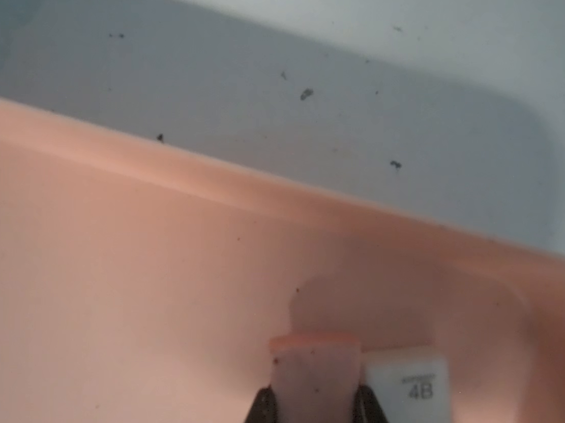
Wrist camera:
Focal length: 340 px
(1) Told to pick the object farther right in the photo, which should the robot choose: the pink eraser seen at (314, 359) or the white eraser seen at (405, 376)?
Solution: The white eraser.
(2) Cutting the photo along a vertical line between the pink eraser seen at (314, 359) and the white eraser seen at (405, 376), which half, left or right, would the pink eraser seen at (314, 359) end up in?
Solution: Left.
